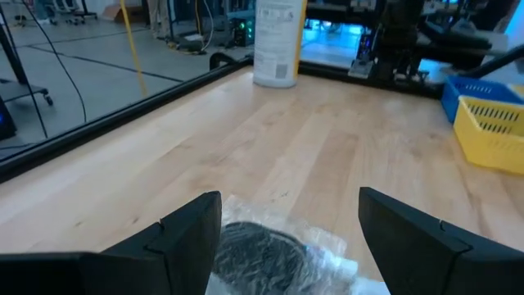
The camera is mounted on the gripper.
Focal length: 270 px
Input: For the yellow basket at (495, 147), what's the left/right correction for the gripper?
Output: Right: 29.8 centimetres
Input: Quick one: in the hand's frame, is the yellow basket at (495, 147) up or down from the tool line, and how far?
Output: Down: 6.0 centimetres
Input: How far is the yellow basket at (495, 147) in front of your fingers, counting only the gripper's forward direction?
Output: 23.4 centimetres
